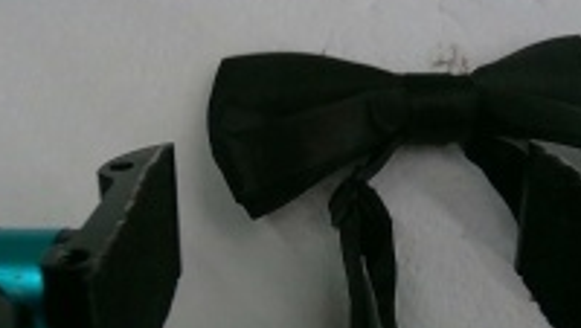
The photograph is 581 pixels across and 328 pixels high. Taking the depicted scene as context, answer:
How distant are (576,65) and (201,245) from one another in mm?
101

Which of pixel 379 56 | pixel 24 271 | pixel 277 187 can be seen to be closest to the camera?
pixel 24 271

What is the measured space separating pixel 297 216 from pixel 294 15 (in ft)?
0.190

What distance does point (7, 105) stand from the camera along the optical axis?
0.529ft

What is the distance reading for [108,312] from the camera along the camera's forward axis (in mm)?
71

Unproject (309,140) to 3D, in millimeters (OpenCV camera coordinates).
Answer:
(4, -5, 139)

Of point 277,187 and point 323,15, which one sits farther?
point 323,15

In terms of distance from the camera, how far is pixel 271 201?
0.443 ft

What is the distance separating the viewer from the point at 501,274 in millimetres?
146

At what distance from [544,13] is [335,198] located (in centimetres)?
8.3

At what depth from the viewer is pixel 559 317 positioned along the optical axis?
3.60 inches

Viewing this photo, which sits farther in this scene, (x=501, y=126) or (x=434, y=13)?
(x=434, y=13)

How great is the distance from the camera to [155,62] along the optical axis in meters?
0.167

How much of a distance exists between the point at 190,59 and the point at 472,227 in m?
0.084

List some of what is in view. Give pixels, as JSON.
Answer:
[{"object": "black bow tie", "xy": [425, 114]}]

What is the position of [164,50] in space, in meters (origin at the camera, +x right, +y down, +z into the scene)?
(-0.034, -0.030, 0.169)

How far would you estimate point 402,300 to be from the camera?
144 millimetres

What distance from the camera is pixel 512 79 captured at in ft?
0.485
